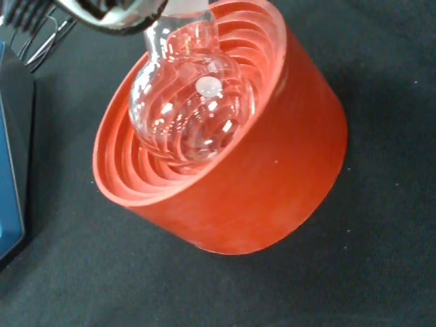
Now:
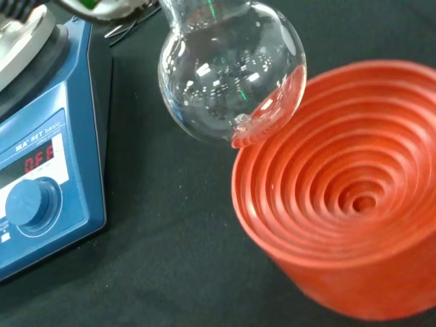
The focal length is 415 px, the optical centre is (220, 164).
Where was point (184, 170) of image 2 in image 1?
hidden
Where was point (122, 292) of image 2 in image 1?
[43, 296]
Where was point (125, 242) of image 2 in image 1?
[45, 248]
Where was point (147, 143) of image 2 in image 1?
[63, 149]
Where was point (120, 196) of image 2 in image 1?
[41, 206]
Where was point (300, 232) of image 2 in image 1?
[160, 182]
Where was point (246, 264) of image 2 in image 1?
[146, 235]
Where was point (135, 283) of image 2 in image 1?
[53, 283]
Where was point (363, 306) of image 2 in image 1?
[229, 237]
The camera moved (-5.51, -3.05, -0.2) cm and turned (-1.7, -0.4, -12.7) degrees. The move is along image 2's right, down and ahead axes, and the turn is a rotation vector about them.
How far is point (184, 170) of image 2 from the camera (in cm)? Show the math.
Same point in image 1: hidden, so can't triangulate
Depth ≈ 28.2 cm
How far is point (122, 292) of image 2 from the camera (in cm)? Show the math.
Same point in image 1: (43, 296)
Lens distortion: small
Without the rotation = (43, 296) rotated by (1.7, 0.4, 12.7) degrees = (25, 241)
Parallax in x = 25 - 122 = -97 px
Pixels from centre = 25 - 220 = -195 px
Depth = (focal length · move right - pixels from centre · move ahead) / parallax = (415 · (-5.51) - (-195) · (-0.2)) / (-97) = (-2286.65 - 39) / (-97) = -2325.65 / (-97) = 24.0 cm
